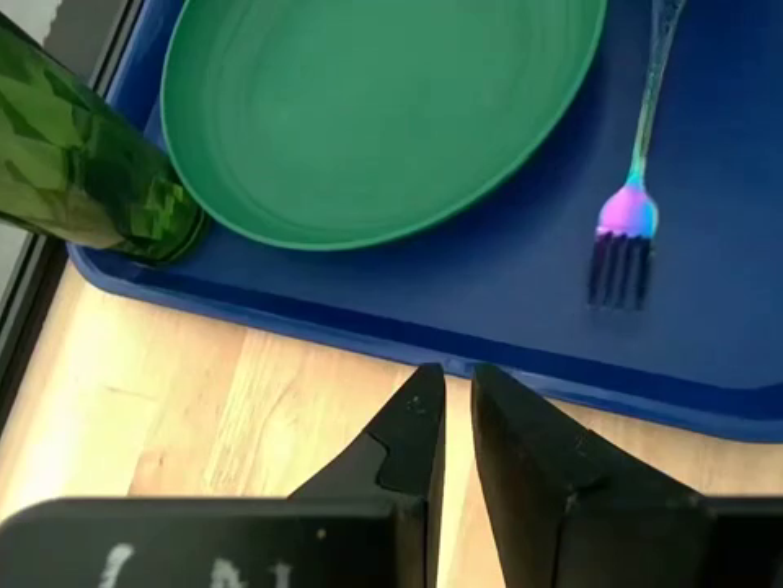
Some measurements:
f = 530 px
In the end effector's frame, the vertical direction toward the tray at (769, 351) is down.
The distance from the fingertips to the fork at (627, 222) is 0.167 m.
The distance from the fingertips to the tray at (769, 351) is 0.171 m.
